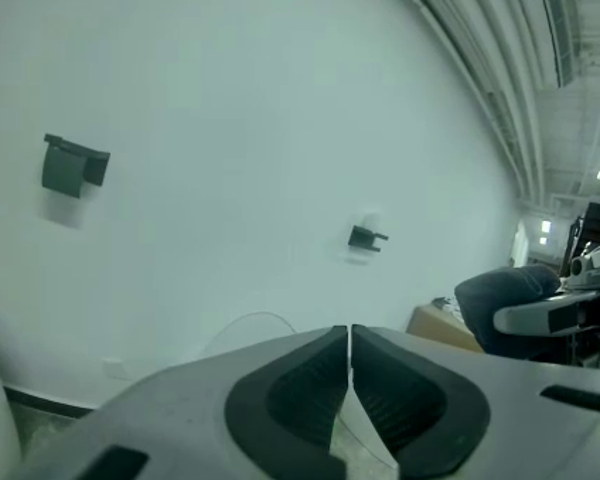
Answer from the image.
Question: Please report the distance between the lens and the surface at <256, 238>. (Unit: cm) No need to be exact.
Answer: I'd estimate 80cm.

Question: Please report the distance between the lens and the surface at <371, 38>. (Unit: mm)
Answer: About 742mm from the camera.

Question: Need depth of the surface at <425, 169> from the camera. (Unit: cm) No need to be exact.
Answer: I'd say 115cm.

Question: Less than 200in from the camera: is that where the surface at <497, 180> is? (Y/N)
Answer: Y

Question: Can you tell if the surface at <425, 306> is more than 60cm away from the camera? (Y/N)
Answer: Y

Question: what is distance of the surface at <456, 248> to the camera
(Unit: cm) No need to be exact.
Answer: 163cm.

